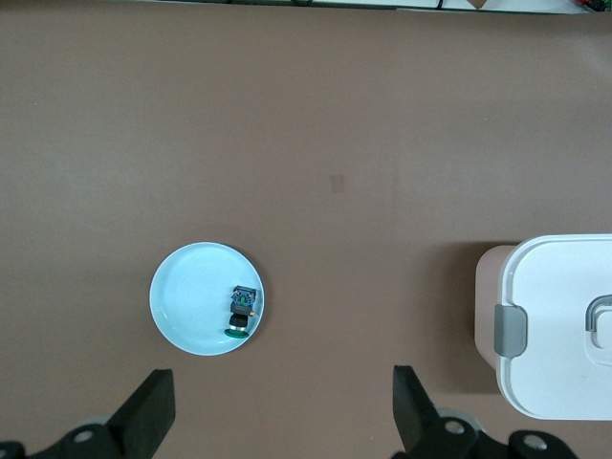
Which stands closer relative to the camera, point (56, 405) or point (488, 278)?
point (488, 278)

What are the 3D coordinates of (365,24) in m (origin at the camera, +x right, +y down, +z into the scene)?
(0.092, -0.338, 0.595)

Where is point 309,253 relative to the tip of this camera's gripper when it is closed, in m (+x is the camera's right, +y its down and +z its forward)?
(0.011, -0.029, 0.443)

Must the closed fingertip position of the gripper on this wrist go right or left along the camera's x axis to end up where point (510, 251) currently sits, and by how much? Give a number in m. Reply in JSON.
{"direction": "right", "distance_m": 0.270}

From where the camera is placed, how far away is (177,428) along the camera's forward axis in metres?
0.618

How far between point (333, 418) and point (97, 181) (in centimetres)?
55.5

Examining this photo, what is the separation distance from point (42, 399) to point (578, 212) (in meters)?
0.943

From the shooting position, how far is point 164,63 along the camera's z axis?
59.8 cm

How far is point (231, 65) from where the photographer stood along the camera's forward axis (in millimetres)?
597

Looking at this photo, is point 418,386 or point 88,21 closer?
point 418,386

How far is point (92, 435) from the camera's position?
10.3cm

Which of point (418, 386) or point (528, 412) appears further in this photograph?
point (528, 412)

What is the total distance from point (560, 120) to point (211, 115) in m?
0.568

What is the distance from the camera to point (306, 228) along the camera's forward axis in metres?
0.606

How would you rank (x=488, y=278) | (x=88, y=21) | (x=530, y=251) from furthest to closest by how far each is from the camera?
1. (x=88, y=21)
2. (x=488, y=278)
3. (x=530, y=251)

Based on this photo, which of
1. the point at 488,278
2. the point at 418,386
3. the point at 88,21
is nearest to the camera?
the point at 418,386

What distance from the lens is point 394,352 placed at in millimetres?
612

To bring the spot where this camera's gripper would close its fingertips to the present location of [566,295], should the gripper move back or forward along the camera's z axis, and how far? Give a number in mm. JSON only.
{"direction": "forward", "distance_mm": 292}

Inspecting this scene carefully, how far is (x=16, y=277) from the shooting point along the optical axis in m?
0.611

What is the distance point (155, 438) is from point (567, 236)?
499 millimetres

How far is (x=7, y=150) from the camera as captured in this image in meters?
0.604

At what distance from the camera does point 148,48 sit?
597 millimetres

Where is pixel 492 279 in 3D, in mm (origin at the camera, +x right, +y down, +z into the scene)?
(248, 62, 497)

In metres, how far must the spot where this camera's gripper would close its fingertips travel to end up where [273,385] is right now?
0.492

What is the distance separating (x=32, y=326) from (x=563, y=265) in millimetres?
802

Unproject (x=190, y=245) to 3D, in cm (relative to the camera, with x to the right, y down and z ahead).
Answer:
(-18.8, 1.8, 58.8)

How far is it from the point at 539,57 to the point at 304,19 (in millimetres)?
386
